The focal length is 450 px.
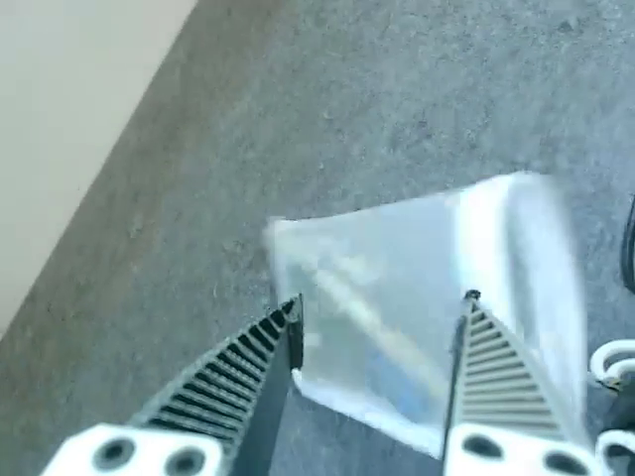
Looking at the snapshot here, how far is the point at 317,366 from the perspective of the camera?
330 mm

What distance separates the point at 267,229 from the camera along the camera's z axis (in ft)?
1.26

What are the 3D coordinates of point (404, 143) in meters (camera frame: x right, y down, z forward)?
(0.069, -0.079, 0.361)

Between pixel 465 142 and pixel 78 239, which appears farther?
pixel 78 239

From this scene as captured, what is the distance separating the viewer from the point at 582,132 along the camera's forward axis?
315mm

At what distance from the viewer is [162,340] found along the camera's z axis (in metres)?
0.39

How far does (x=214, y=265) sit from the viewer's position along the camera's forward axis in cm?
39.4

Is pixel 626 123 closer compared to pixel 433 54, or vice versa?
pixel 626 123

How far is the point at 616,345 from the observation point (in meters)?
0.27

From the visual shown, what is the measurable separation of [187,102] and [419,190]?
260 mm

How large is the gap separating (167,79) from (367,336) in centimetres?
34.5

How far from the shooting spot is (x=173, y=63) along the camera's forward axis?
478 millimetres

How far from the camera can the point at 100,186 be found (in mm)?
469

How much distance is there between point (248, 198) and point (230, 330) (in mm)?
116

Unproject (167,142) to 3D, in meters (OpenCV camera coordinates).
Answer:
(-0.152, -0.099, 0.452)

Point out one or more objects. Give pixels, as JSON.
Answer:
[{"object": "pouch", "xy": [417, 268]}]

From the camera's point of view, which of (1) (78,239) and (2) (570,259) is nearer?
(2) (570,259)

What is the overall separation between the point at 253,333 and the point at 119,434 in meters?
0.04
